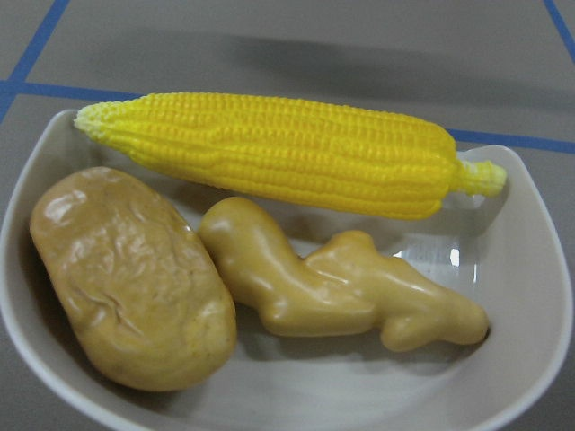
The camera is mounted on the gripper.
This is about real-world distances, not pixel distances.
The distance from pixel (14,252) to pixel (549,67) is 14 inches.
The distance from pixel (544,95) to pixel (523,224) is 6 inches.
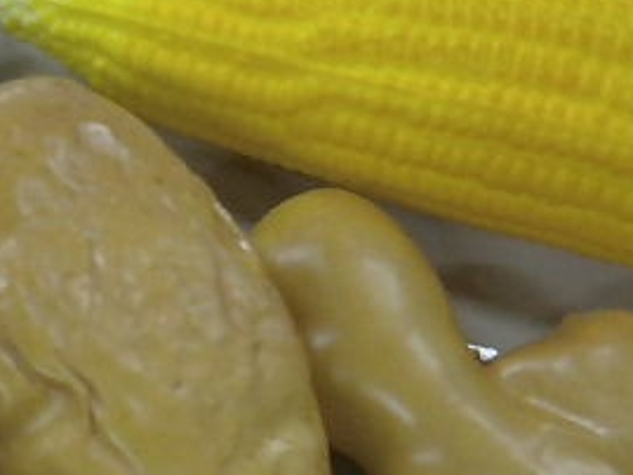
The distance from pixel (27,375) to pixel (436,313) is 3 inches.
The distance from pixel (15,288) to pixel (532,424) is 3 inches.
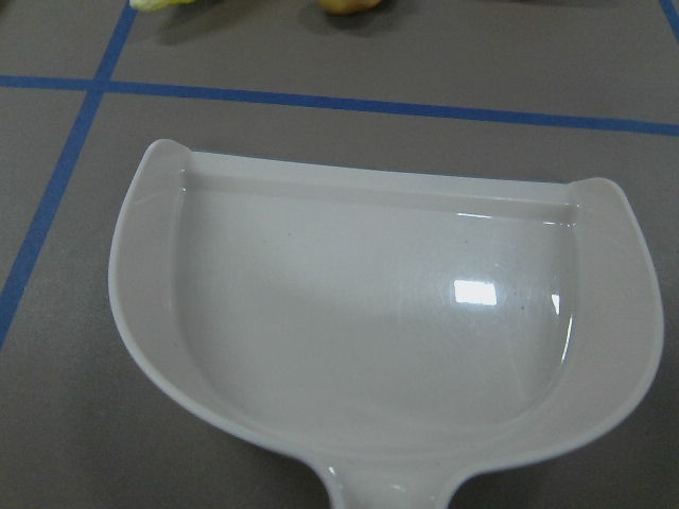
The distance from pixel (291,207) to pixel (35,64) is 8 inches.
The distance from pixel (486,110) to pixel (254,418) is 9 inches.
